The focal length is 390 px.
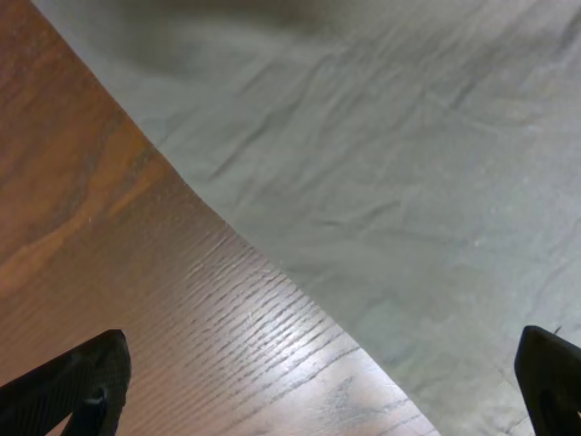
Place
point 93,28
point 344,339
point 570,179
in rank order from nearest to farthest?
point 93,28
point 570,179
point 344,339

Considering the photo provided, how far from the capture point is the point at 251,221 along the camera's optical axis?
0.22m

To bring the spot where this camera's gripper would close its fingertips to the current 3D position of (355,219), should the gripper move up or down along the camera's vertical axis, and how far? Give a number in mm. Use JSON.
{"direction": "up", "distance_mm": 33}

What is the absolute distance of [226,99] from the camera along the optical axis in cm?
19.7

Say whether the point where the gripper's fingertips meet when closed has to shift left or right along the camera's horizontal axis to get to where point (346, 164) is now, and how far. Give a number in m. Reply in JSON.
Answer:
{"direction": "right", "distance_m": 0.023}

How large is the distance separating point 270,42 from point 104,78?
0.08m

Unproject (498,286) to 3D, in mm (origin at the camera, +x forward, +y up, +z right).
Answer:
(237, -43, 130)

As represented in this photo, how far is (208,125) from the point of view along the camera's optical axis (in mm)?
201

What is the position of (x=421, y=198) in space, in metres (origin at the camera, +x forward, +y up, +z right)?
(0.216, 0.011, 0.074)

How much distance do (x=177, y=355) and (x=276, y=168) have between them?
0.470 feet

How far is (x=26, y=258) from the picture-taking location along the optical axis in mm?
243

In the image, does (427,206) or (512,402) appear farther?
(512,402)

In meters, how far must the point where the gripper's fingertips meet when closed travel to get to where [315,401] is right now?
0.20

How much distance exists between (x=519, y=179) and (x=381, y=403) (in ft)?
0.58

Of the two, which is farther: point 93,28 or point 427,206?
point 427,206

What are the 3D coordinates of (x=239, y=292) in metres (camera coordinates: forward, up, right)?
(0.250, -0.047, -0.032)

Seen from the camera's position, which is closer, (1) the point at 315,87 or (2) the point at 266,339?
(1) the point at 315,87

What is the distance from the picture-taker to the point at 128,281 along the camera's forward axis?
0.811 ft

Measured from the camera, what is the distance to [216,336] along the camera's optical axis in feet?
0.85

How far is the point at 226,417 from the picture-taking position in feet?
0.90

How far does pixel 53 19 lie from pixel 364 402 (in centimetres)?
28.9

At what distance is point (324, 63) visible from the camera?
19.1cm

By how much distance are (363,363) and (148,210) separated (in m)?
0.17

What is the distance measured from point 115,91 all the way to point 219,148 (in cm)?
5.7

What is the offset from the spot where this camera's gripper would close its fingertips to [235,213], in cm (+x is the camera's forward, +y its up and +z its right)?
(12.2, 3.7, -3.6)

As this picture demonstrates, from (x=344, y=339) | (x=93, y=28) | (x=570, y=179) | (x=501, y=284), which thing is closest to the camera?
(x=93, y=28)

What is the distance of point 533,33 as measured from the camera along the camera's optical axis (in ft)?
0.61
